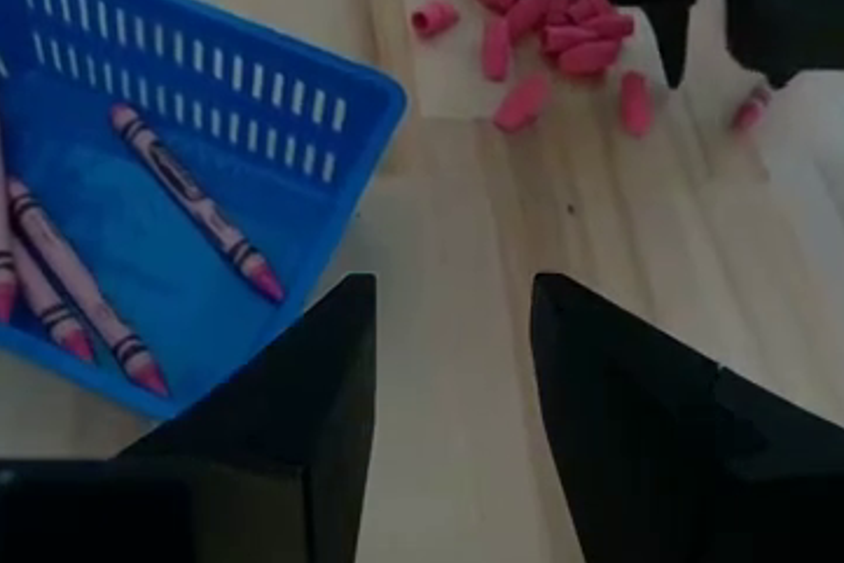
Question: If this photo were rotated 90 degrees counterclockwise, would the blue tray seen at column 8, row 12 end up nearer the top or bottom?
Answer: Bottom.

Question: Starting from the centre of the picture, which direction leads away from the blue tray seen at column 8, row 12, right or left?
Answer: Right.

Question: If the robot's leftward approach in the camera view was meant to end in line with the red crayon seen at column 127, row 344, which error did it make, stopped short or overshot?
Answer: Stopped short.

